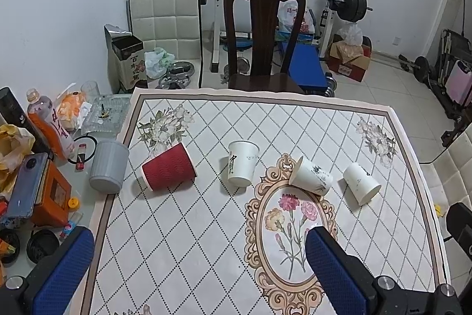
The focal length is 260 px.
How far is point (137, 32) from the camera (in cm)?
132.4
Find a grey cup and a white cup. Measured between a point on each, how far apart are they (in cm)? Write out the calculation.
Grey cup: at (109, 165), depth ≈ 54.3 cm
White cup: at (241, 162), depth ≈ 54.5 cm
Difference in the image plane ≈ 28.9 cm
Depth difference = 54.5 - 54.3 = 0.2 cm
Total distance = sqrt(difference in the image plane^2 + depth difference^2) = sqrt(28.9^2 + 0.2^2) = 28.9 cm
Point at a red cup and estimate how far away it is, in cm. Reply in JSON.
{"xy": [168, 166], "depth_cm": 53.3}
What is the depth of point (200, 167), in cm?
61.0
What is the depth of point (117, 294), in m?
0.435
